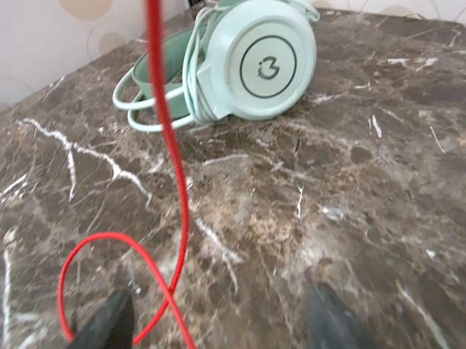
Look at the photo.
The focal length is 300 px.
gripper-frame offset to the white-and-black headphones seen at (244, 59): Right: 21 mm / up: 28 mm / forward: 182 mm
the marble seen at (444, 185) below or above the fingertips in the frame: Above
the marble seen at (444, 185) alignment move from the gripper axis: Right: 148 mm / down: 29 mm
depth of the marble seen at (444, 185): 194 mm
